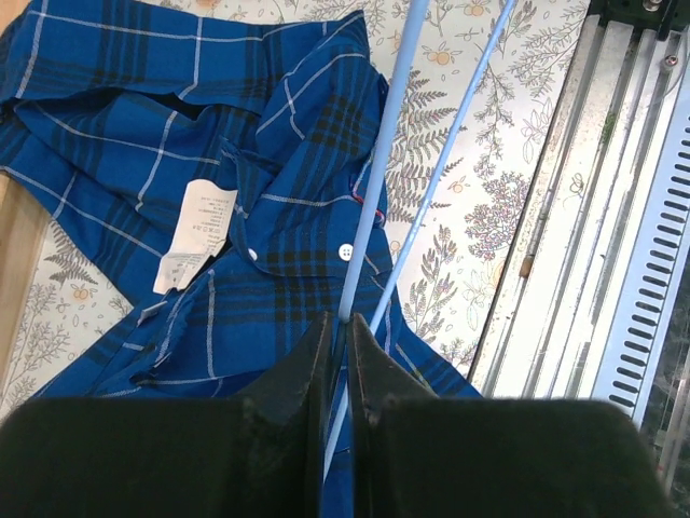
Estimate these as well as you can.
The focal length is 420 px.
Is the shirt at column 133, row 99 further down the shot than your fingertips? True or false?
False

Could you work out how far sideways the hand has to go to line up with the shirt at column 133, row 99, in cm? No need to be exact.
17 to the left

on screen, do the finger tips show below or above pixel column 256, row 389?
Above

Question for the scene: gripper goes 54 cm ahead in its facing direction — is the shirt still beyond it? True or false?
False

